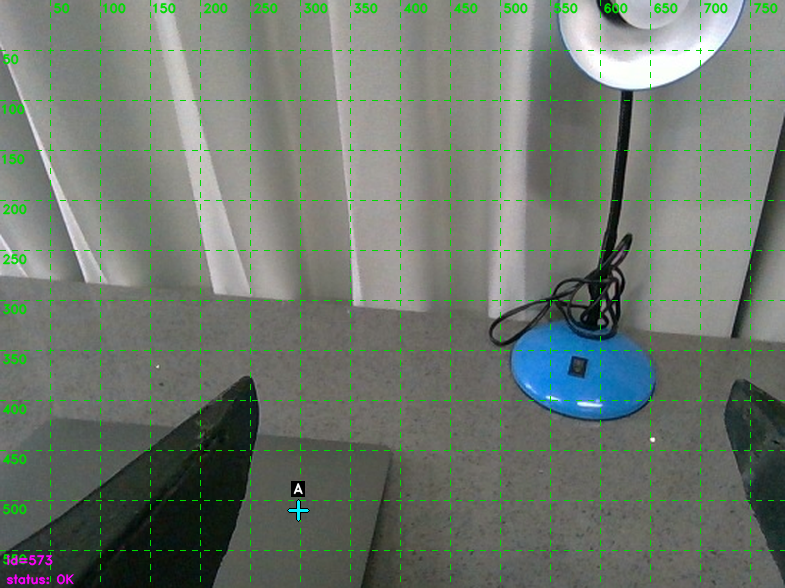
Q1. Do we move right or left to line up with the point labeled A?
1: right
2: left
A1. 2

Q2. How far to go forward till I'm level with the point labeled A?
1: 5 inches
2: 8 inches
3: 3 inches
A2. 2

